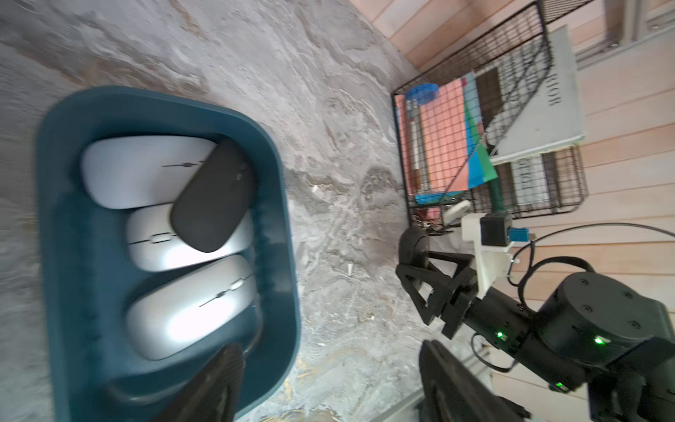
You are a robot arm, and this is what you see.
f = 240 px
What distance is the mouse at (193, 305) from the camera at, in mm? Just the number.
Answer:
215
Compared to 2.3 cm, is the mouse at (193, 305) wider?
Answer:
Yes.
